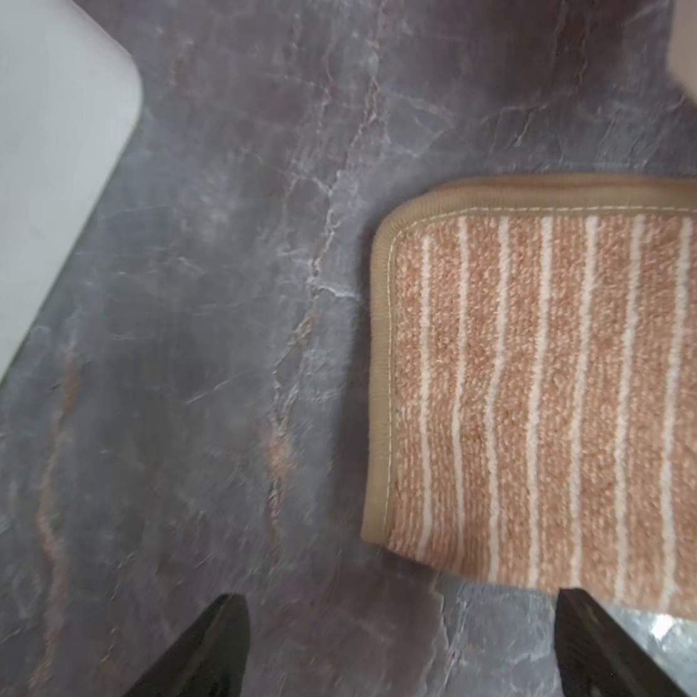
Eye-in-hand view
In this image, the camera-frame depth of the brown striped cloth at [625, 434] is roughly 5 inches.
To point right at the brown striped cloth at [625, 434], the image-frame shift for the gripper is up.
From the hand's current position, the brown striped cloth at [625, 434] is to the right.
